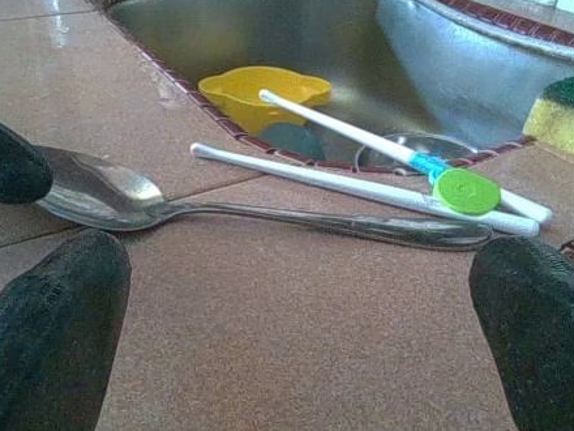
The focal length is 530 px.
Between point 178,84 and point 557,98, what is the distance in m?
0.212

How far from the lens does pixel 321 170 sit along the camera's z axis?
24.7cm

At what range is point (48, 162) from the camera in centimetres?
19.2

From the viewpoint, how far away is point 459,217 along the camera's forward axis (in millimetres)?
214

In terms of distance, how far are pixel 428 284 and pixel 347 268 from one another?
1.13 inches

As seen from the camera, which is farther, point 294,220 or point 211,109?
point 211,109

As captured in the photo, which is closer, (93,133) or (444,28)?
(93,133)

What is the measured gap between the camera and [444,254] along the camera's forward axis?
0.200 m

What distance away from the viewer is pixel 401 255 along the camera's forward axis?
198 mm

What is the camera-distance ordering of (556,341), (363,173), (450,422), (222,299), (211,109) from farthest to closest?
(211,109)
(363,173)
(222,299)
(450,422)
(556,341)

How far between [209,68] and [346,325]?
46.9cm

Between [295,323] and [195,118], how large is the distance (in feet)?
0.511

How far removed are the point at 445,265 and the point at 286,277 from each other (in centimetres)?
5.9

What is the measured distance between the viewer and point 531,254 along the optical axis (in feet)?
0.286

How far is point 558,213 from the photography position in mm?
228

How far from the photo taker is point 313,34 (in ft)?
2.063

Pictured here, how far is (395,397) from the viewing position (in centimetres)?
14.7

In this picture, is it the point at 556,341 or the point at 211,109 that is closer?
the point at 556,341

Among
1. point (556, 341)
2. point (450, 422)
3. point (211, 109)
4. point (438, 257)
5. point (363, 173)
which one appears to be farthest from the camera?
point (211, 109)

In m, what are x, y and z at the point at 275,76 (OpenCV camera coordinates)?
(-0.014, -0.157, 0.598)

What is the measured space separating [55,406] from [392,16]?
0.591 metres

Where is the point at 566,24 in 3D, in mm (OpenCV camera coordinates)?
(249, -170, 478)

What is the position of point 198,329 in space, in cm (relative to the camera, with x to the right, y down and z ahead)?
(-2.8, 3.6, 16.3)
